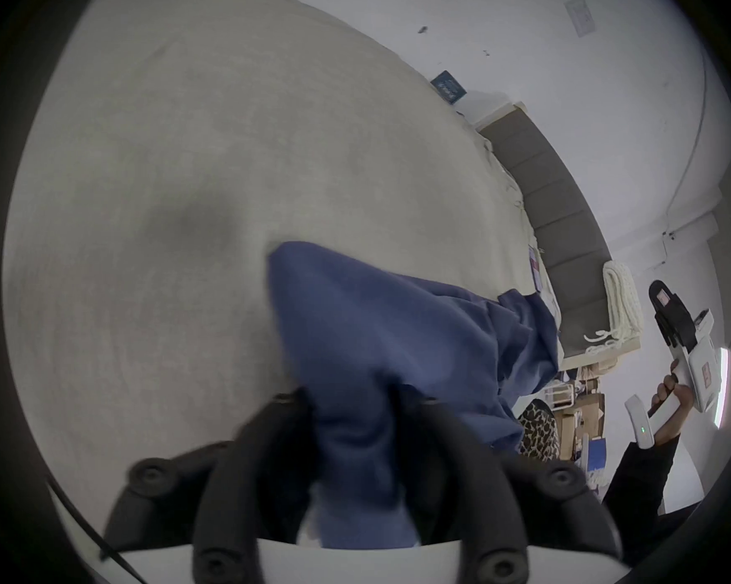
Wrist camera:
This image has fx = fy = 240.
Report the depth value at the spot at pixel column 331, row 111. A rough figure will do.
0.17 m.

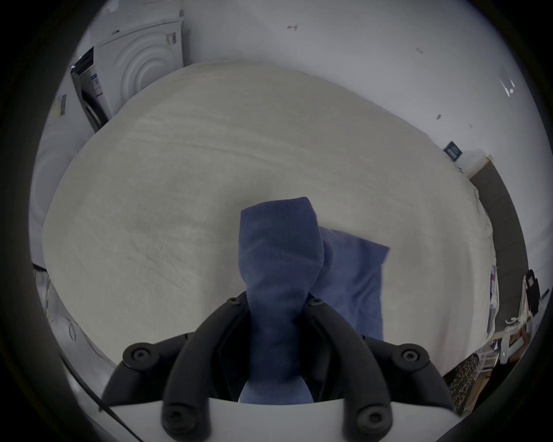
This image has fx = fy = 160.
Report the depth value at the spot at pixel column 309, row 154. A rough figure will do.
0.28 m.

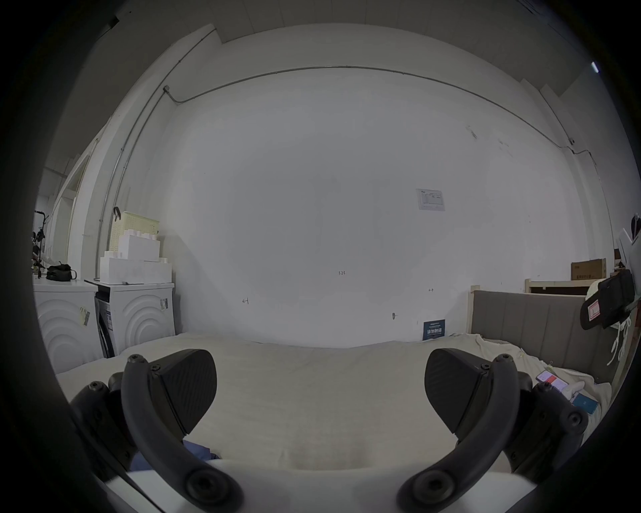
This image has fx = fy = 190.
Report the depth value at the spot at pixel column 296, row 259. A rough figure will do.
1.20 m.

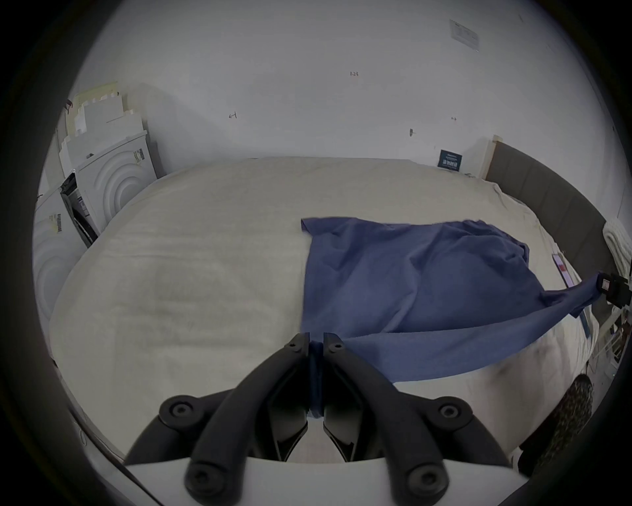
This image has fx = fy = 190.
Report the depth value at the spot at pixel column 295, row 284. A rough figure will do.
0.29 m.

